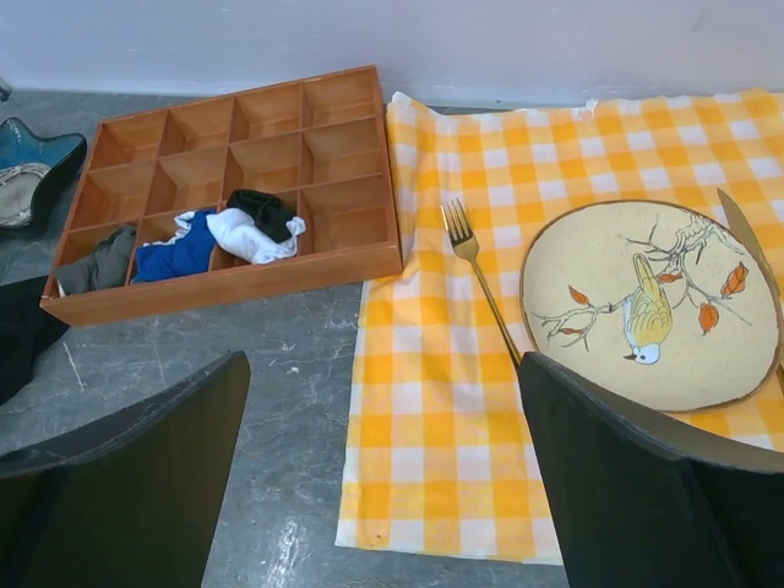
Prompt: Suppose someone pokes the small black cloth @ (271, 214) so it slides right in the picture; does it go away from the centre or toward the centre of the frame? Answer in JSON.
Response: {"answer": "toward the centre"}

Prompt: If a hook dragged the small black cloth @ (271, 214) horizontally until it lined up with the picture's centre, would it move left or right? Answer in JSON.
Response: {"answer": "right"}

